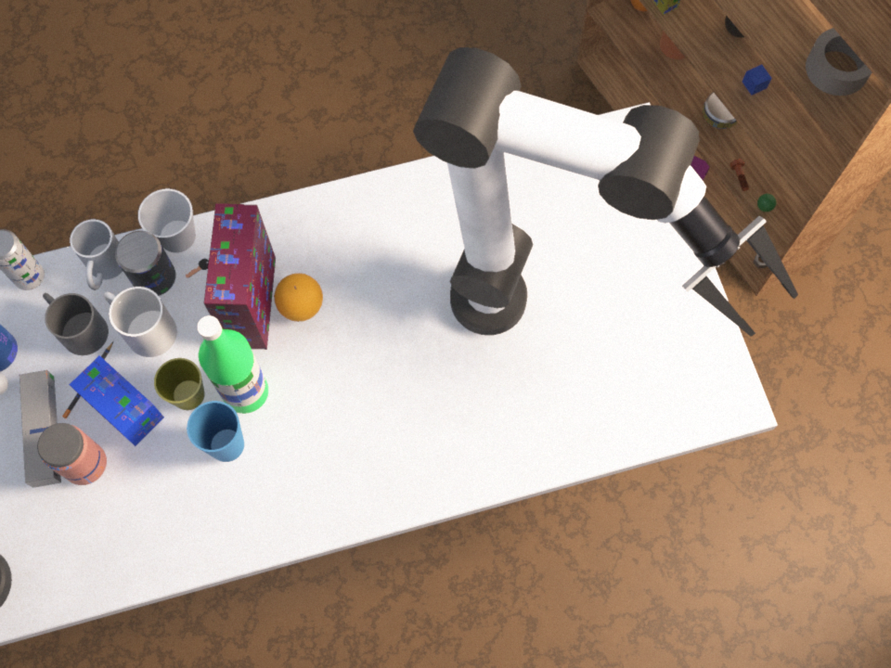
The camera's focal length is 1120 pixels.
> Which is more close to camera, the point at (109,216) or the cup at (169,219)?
The cup at (169,219).
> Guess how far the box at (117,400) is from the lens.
About 173 centimetres.
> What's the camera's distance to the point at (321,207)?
About 193 centimetres.
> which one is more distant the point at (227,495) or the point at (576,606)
The point at (576,606).
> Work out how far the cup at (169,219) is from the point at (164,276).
About 13 centimetres.
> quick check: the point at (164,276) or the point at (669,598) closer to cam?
The point at (164,276).
